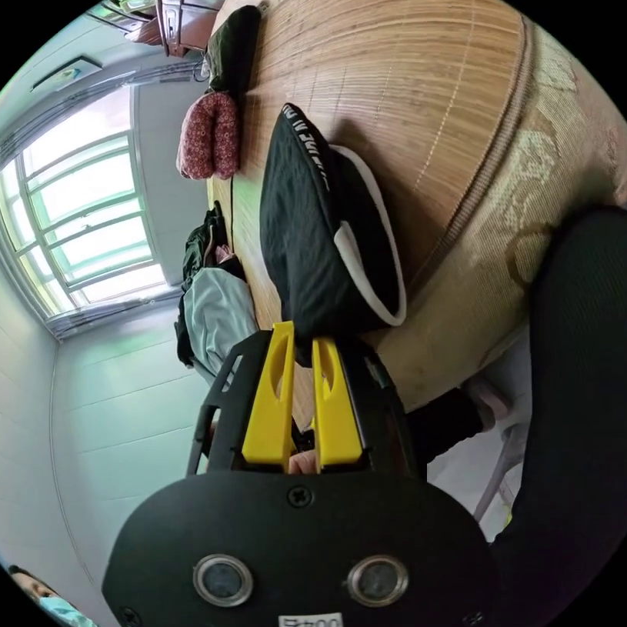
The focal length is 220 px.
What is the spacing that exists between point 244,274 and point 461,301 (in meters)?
0.762

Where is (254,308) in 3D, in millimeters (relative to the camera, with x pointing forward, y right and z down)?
(773, -217, -22)

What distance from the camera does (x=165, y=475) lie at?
138.9cm

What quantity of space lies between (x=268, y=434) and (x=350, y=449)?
2.7 cm

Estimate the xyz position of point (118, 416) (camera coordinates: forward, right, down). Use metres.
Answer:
(1.549, -2.116, 1.074)

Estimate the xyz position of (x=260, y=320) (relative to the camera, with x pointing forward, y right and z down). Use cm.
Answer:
(72.1, -18.1, 2.2)

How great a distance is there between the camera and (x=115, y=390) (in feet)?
5.585

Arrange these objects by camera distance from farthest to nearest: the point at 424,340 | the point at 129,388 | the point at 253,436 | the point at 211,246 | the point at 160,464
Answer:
the point at 129,388
the point at 160,464
the point at 211,246
the point at 424,340
the point at 253,436

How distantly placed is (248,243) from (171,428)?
2.168m

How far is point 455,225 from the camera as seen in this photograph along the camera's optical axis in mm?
118

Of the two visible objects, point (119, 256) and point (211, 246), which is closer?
point (211, 246)

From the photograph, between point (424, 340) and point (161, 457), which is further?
point (161, 457)

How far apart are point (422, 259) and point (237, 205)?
0.703m

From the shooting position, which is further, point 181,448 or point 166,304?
point 166,304

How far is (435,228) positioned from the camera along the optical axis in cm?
13.2

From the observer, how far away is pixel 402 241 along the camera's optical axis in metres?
0.161

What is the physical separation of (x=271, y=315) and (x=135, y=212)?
2.296m

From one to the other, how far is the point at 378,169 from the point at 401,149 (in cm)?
2.9

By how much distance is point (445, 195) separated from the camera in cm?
11.8

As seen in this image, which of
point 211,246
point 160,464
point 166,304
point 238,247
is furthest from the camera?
point 166,304

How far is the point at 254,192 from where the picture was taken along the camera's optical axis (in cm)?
48.8

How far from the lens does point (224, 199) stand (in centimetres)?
83.7

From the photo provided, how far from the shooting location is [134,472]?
1.262 m
